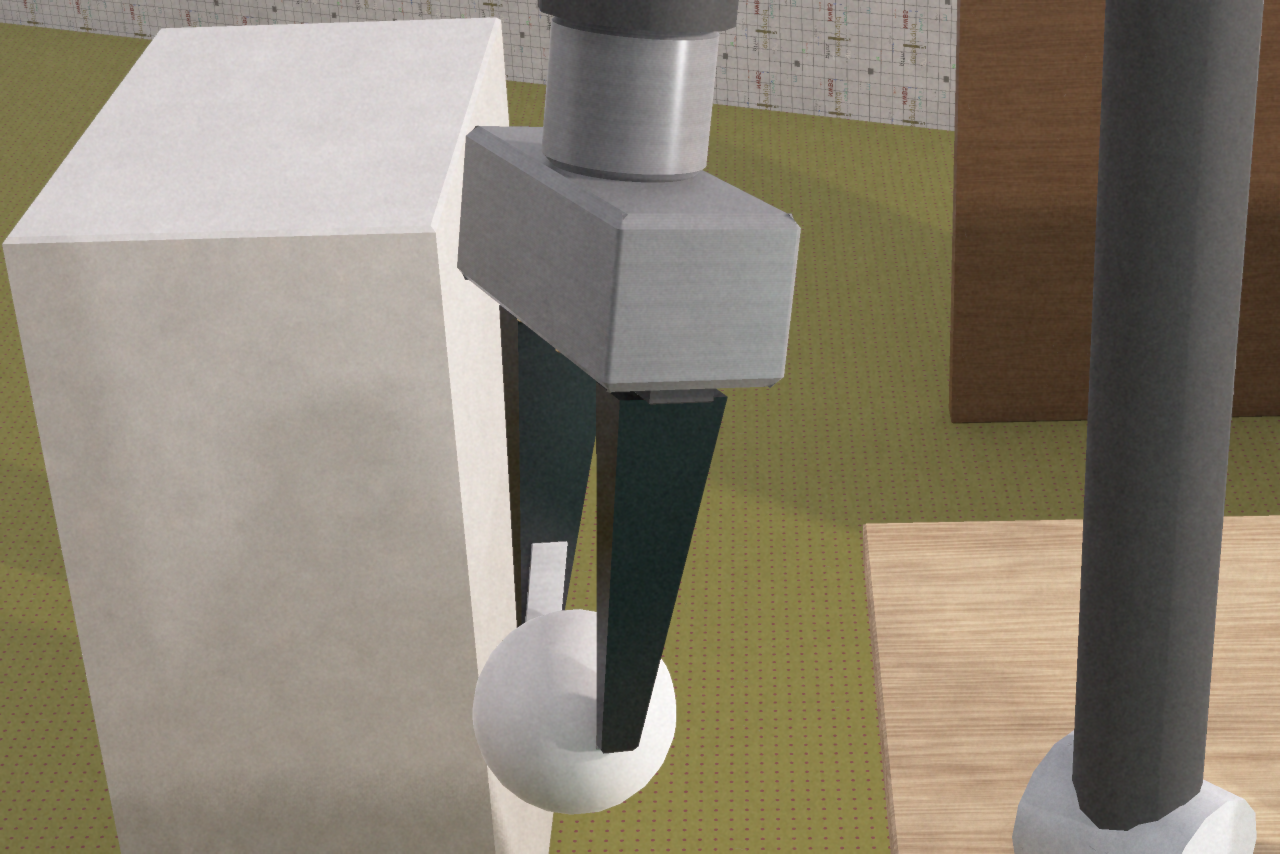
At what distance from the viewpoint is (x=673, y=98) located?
2.132 feet

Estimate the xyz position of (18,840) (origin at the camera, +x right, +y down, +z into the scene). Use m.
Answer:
(-0.687, 0.457, 2.462)

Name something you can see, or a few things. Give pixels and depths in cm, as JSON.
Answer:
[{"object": "ball", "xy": [559, 719], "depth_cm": 69.9}]

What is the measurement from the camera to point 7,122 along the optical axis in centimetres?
456.4

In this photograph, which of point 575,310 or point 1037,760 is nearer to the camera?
point 575,310

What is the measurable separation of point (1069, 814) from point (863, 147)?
3268mm

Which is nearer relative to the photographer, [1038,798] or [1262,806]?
[1038,798]

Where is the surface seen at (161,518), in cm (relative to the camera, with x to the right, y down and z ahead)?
(-38.5, 7.4, 179.5)

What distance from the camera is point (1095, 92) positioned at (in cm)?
297.6

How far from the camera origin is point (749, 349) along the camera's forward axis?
63.8 centimetres

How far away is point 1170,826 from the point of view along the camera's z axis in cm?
100.4

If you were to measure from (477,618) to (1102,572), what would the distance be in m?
0.96

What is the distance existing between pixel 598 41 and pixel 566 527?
0.18 m

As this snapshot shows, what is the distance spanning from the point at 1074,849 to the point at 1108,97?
1.186 feet

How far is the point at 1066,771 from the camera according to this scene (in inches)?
41.04

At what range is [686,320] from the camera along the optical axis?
0.63m

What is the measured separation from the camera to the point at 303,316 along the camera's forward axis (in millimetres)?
1705

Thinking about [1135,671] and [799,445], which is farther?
[799,445]
